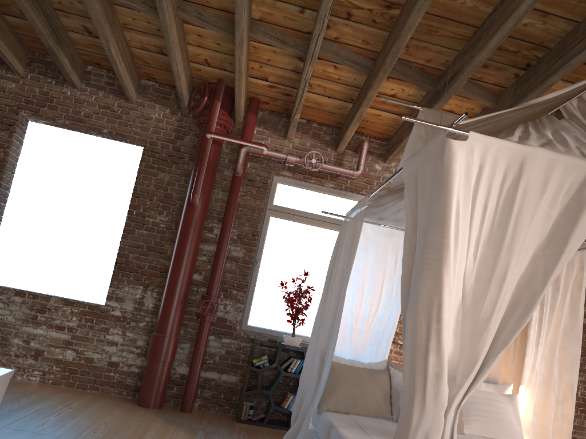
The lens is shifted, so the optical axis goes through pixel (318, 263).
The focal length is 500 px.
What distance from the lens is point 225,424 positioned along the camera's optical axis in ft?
16.1

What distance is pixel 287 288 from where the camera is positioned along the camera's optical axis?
5.67 metres

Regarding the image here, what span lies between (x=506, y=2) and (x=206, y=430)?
410 cm

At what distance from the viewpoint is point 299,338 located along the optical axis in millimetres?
5282

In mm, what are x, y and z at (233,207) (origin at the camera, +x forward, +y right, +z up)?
(5320, -892, 584)

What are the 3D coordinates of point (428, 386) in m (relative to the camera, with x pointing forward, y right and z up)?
(2.10, 0.46, -0.51)

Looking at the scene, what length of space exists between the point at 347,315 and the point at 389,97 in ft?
7.20

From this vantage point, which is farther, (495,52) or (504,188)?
(495,52)

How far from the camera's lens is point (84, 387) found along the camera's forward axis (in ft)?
17.0

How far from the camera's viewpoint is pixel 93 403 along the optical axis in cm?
472

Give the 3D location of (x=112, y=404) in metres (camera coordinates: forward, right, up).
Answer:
(4.83, -1.96, -1.35)

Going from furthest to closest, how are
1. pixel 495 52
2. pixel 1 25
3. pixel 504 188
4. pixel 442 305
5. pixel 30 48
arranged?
pixel 30 48
pixel 1 25
pixel 495 52
pixel 504 188
pixel 442 305

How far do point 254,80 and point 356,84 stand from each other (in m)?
1.06

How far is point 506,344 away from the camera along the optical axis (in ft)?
7.11

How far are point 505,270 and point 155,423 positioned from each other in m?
3.46

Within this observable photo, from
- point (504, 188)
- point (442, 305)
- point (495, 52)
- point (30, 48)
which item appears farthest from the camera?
point (30, 48)

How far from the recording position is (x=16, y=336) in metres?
5.12

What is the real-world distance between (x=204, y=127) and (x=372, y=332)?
2806 mm

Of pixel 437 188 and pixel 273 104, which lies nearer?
pixel 437 188

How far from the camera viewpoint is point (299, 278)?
5.48 m

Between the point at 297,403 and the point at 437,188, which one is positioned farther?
the point at 297,403

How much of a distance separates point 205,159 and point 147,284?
1463 mm

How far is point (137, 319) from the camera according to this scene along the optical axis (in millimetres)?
5312
